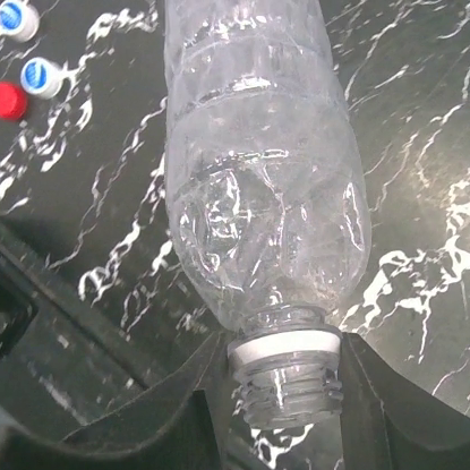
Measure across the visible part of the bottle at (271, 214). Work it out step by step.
Real size: about 5.9 cm
Endpoints: (169, 214), (368, 214)
Size in the image = 368 - 169 = 199 px
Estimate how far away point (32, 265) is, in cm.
46.1
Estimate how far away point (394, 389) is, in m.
0.095
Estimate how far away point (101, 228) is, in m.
0.442
